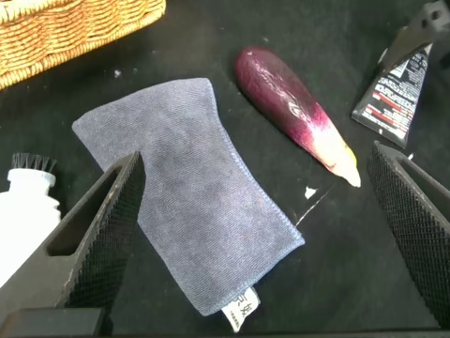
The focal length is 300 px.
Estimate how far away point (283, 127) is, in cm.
28.3
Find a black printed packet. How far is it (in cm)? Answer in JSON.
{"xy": [396, 89], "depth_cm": 33.2}
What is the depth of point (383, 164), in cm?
10.8
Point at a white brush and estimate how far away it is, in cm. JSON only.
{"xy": [17, 221], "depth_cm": 18.0}
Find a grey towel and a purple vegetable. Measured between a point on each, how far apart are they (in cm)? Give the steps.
Grey towel: pixel (172, 188), depth ≈ 22.0 cm
Purple vegetable: pixel (293, 112), depth ≈ 27.2 cm
Gap across the image ≈ 11.9 cm
Depth gap = 27.2 − 22.0 = 5.2 cm
Distance = √(gap across the image² + depth gap²) = √(11.9² + 5.2²) = 13.0 cm
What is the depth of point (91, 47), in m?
0.255
